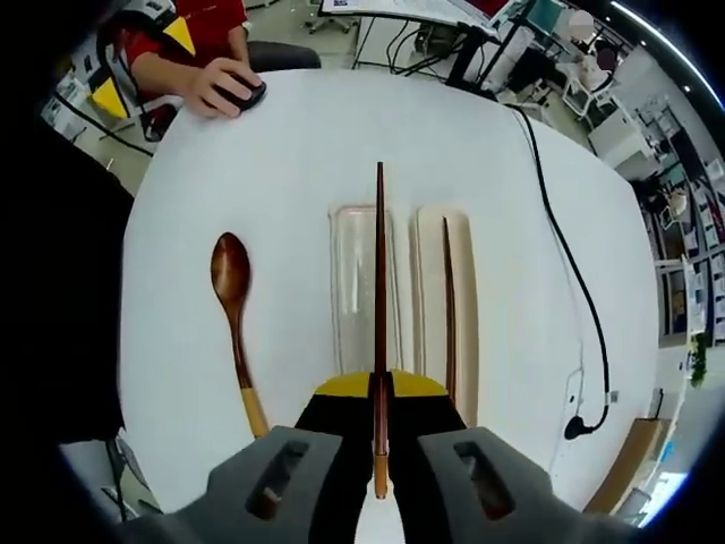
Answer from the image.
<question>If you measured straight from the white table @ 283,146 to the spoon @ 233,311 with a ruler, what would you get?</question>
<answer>17.6 centimetres or so.</answer>
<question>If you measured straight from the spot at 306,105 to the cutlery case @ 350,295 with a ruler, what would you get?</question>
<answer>24.1 centimetres or so.</answer>
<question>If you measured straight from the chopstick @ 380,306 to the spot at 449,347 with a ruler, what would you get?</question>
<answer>10.2 centimetres or so.</answer>
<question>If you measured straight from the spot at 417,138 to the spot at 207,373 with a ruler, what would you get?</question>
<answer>33.1 centimetres or so.</answer>
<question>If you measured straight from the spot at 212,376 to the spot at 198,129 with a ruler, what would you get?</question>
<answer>30.1 centimetres or so.</answer>
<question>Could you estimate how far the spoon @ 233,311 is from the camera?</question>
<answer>17.2 centimetres from the camera.</answer>
